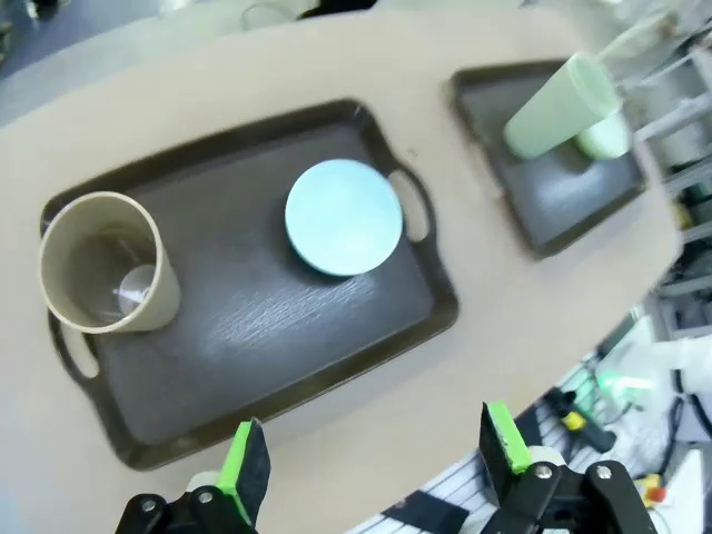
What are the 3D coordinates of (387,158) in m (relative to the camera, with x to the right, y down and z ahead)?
(0.039, -0.132, 0.452)

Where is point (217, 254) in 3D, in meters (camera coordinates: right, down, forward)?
(-0.138, -0.019, 0.391)

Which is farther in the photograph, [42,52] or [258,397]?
[42,52]

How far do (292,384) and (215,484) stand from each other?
300 millimetres

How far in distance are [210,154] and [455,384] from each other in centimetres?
37.7

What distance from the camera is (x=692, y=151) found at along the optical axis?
2466 mm

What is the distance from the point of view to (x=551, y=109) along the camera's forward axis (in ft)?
1.43

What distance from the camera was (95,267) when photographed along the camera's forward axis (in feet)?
0.97

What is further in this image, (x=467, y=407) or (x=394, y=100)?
(x=394, y=100)

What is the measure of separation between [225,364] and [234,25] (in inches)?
63.54

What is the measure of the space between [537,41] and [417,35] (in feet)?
0.92

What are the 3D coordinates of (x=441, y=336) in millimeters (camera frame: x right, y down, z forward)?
(100, 73, 452)

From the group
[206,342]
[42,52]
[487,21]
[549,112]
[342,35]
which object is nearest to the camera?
[206,342]

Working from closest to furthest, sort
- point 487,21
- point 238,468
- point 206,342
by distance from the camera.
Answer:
point 238,468, point 206,342, point 487,21

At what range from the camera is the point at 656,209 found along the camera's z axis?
644 millimetres

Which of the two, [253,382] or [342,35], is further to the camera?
[342,35]

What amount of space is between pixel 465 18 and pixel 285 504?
0.75 meters

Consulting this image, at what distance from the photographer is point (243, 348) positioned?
38.3 centimetres

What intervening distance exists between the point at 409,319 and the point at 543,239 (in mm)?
238

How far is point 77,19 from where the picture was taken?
1.23 metres

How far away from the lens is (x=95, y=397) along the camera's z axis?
0.31m

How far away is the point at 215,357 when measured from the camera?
373 mm

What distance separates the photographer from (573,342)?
514 millimetres
